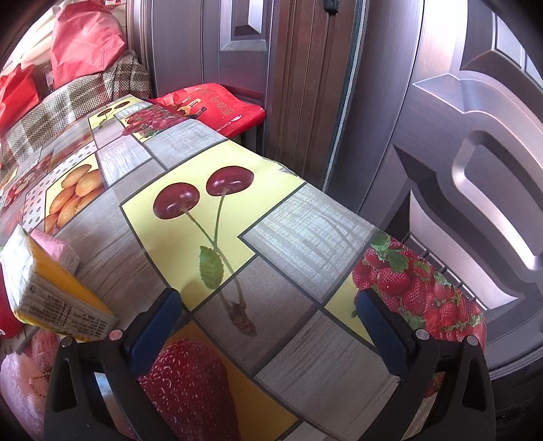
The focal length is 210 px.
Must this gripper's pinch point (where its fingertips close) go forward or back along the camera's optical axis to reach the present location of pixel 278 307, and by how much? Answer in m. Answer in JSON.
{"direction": "back", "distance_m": 0.023}

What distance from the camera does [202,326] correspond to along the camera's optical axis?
9.8 cm

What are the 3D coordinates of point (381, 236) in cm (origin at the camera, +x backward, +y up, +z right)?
(-13.2, -0.5, 7.9)

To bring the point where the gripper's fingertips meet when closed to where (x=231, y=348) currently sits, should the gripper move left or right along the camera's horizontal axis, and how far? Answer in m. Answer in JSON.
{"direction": "left", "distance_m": 0.020}

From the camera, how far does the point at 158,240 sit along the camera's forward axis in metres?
0.129

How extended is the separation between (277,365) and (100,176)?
24.4 cm

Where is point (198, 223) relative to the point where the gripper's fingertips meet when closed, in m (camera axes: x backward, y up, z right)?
(-0.008, 0.041, -0.049)

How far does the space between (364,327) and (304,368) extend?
3.7 centimetres

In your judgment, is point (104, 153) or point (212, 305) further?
point (104, 153)

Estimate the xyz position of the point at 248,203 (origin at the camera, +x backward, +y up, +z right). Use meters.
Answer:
(-0.147, 0.019, -0.015)

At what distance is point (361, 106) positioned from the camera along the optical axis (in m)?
0.295

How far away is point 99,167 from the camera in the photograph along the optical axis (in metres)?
0.181

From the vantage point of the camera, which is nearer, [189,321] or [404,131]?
[189,321]

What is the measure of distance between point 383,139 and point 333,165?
13.2 cm

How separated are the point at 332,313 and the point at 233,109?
541 mm

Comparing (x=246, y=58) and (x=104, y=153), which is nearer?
(x=104, y=153)

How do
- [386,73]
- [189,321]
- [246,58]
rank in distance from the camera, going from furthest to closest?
[246,58]
[386,73]
[189,321]

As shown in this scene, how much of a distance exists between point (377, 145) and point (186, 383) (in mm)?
407

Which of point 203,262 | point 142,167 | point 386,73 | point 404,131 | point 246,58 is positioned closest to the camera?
point 203,262

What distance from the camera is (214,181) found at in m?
0.161

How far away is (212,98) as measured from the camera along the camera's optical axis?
51.5 centimetres

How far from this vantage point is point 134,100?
321 millimetres

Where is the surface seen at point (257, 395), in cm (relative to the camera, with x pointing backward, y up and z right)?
(-7.9, -8.1, -0.6)

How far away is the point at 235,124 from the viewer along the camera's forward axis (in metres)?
0.461

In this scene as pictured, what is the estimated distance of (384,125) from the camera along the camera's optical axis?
0.937ft

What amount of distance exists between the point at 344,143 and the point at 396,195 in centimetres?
14.3

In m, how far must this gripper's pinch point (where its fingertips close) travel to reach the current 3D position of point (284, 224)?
0.041
